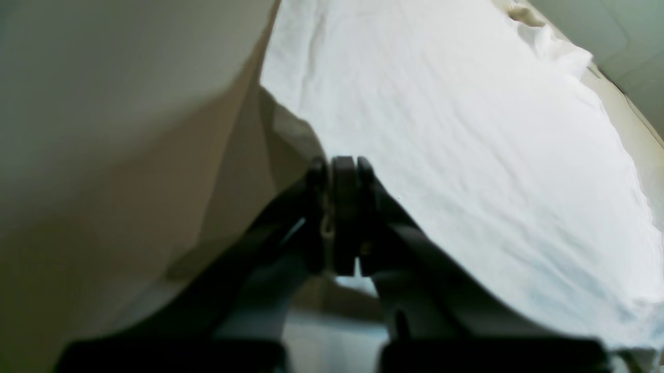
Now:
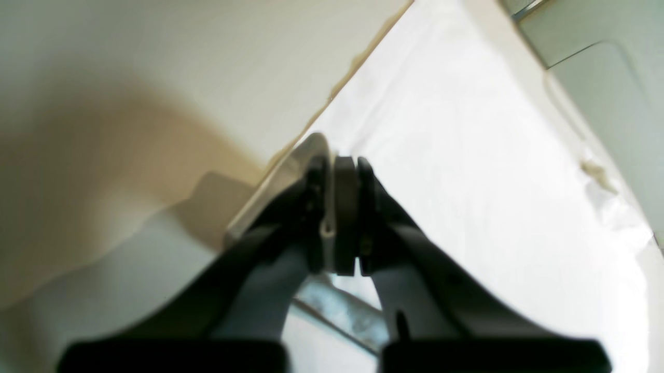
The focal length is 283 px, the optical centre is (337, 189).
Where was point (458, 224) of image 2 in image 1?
[414, 51]
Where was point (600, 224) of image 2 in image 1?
[538, 54]
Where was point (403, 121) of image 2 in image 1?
out of view
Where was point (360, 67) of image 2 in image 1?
out of view
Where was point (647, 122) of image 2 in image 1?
out of view
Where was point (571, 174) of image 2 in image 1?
[503, 16]
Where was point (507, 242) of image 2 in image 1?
[459, 64]
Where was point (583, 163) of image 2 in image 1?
[512, 9]
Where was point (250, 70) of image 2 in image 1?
out of view
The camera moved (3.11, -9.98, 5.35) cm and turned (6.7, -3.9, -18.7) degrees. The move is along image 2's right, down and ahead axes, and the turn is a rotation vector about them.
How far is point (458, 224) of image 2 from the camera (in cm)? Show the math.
Same point in image 1: (414, 51)
Lens distortion: small
With the camera's turn undone = (414, 51) rotated by (-6.7, 3.9, 18.7) degrees = (466, 120)
Disparity in y = 120 - 224 = -104 px
Pixels from centre = 120 - 189 = -69 px
Depth = (focal length * move down - pixels from centre * move ahead) / disparity = (283 * (-9.98) - (-69) * 5.35) / (-104) = (-2824.34 - (-369.15)) / (-104) = -2455.19 / (-104) = 23.6 cm
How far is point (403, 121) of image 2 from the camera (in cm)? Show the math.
Same point in image 1: out of view, so can't triangulate
Depth: about 23.1 cm
